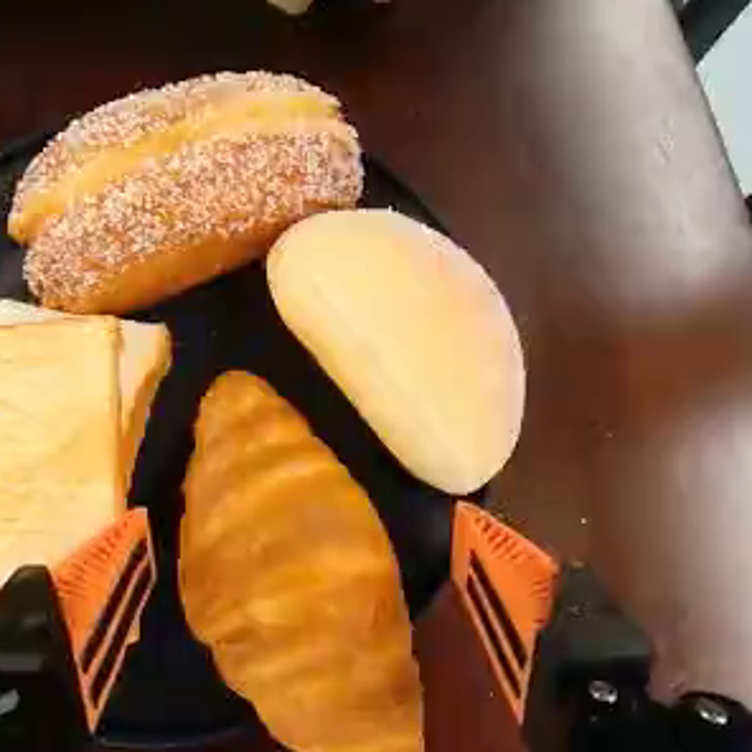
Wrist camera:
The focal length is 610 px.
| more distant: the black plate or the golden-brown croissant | the black plate |
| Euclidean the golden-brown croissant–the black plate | 7 cm |
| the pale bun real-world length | 10 cm |
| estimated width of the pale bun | 6 cm |
